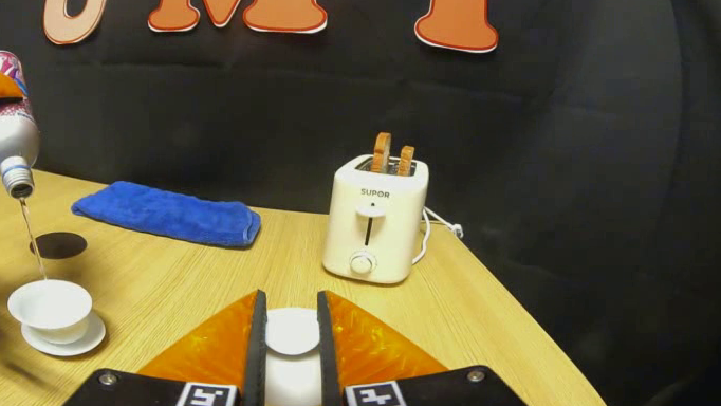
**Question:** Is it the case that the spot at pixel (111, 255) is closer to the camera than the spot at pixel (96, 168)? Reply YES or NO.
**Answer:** YES

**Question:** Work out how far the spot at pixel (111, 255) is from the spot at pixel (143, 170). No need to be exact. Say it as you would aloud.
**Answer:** Eleven inches

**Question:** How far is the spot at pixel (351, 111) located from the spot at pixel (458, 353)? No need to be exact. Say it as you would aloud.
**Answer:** Seventeen inches

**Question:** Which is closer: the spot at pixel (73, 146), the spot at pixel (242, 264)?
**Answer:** The spot at pixel (242, 264)

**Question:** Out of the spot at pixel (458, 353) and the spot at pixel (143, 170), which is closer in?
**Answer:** The spot at pixel (458, 353)

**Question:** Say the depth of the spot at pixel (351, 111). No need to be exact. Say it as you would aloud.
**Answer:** Twenty-one inches

